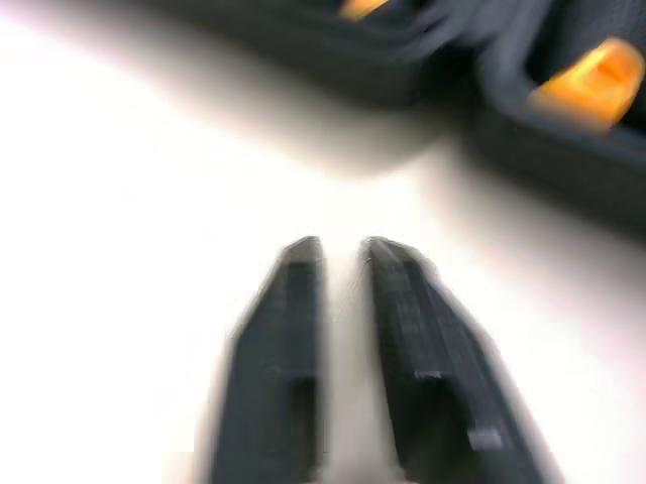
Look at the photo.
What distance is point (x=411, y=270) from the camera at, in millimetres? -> 78
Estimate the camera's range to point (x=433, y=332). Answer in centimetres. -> 6.4
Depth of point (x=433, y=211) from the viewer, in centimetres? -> 11.0
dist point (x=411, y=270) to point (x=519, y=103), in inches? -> 2.0
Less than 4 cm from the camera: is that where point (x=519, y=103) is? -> no
